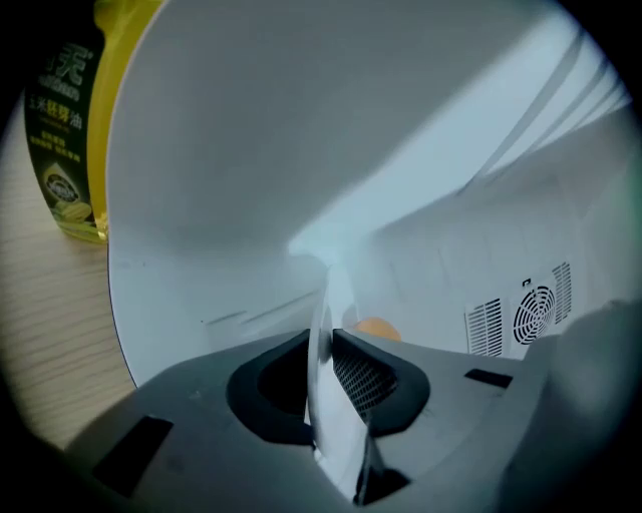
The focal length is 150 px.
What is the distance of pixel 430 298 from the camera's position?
0.477 feet

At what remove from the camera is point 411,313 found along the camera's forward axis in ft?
0.508

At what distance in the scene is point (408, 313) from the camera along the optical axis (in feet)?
0.513

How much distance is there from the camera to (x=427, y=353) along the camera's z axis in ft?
0.193

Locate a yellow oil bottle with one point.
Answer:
[75, 120]

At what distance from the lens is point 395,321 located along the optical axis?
0.538 ft

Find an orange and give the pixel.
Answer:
(377,328)

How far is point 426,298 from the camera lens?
0.484 ft

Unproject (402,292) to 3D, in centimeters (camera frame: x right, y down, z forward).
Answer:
(9.0, 4.2, 16.0)

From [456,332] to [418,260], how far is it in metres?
0.099

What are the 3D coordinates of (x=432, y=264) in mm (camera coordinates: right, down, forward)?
(118, 10, 144)

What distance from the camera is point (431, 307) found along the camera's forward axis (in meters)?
0.145

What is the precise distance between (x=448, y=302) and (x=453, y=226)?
0.271ft

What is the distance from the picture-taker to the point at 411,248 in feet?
0.505

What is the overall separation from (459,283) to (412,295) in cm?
5.5
